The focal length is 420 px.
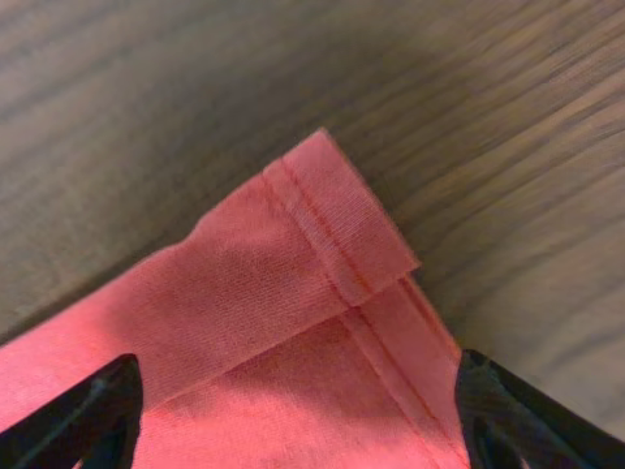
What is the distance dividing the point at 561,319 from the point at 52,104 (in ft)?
0.505

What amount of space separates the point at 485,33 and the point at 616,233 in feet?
0.201

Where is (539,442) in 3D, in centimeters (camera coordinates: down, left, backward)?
(3.2, -3.5, -6.6)

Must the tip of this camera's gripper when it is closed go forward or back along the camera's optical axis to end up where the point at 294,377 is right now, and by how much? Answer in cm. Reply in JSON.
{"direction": "forward", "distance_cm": 1.8}

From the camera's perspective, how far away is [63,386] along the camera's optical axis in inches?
4.61

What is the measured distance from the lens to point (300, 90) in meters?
0.117

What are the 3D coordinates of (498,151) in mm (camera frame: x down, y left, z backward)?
(-21, -48, -111)

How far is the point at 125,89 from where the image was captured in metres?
0.122

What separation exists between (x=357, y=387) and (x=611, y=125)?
0.093 m

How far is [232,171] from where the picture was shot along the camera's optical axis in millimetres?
117

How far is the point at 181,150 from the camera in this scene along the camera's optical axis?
11.9 centimetres

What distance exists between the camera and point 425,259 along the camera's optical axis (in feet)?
0.365

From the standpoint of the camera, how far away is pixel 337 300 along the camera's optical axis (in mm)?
109

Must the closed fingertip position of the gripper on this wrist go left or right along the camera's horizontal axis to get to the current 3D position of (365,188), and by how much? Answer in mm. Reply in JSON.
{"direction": "right", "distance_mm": 17}

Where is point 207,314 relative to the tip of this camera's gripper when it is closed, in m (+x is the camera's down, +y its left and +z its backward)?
(-0.013, 0.025, -0.019)

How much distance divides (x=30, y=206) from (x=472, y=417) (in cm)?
13.1

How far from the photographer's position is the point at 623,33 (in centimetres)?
11.0

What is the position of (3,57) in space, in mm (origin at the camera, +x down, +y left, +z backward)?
(-55, 96, -126)

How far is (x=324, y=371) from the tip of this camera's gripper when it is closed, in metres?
0.019

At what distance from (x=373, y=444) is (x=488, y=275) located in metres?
0.053

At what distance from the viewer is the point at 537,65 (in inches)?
4.38
